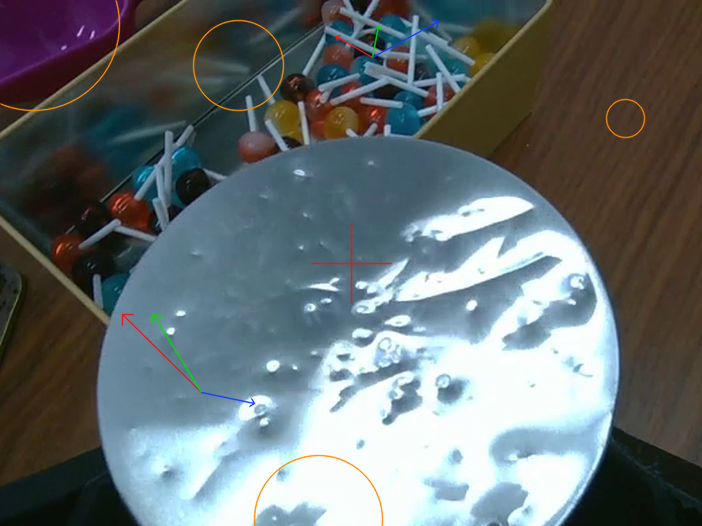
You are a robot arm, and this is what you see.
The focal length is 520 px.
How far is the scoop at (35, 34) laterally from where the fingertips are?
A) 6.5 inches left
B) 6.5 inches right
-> A
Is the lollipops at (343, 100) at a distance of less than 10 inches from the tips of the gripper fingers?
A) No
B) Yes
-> B
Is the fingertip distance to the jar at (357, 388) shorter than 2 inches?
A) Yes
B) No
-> B
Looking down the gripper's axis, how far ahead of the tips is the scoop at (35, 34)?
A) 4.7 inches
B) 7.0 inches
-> B
